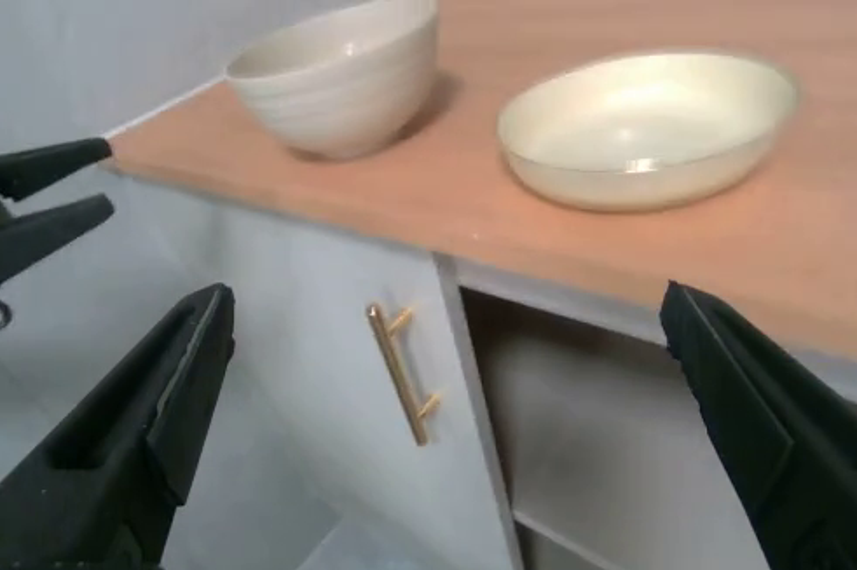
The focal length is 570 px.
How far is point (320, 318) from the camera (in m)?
0.496
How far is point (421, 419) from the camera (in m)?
0.455
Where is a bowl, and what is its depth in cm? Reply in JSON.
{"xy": [332, 79], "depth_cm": 32.7}
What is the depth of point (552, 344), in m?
0.706
